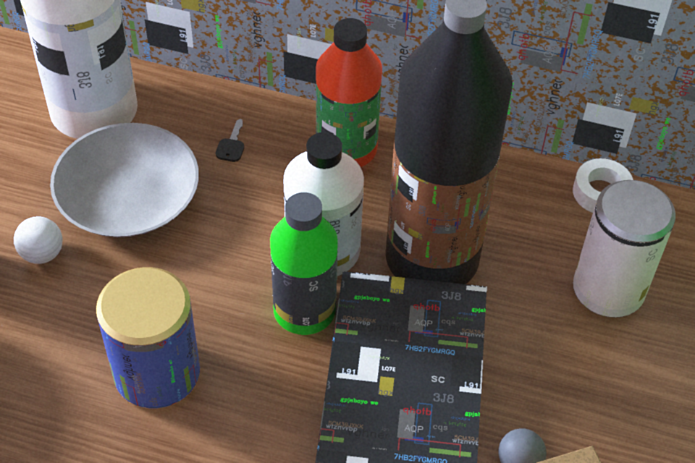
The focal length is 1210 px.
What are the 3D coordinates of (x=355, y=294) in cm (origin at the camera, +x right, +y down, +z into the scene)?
(0.7, 5.6, 106.4)

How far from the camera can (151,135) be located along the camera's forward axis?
1.18 meters

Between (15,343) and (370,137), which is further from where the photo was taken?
(370,137)

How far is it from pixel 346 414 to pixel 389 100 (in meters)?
0.60

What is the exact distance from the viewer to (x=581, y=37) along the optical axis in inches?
52.70

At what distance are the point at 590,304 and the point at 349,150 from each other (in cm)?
27.1

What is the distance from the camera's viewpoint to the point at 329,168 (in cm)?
101.7

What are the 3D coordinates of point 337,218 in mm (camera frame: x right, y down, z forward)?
(-8, -12, 1042)

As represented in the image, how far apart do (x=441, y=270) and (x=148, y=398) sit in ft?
0.91

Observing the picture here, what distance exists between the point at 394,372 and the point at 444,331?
5.9 cm

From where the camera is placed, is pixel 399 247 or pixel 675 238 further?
pixel 675 238

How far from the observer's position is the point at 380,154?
1202 mm

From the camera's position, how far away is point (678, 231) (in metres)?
1.15

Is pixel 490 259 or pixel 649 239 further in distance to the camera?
pixel 490 259

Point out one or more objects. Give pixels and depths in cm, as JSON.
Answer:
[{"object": "key", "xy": [231, 145], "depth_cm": 120.0}, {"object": "bottle", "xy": [350, 91], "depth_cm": 110.2}]

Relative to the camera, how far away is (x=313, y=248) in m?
0.98

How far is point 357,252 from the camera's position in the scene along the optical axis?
111.6cm

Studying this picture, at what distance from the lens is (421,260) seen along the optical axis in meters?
1.07
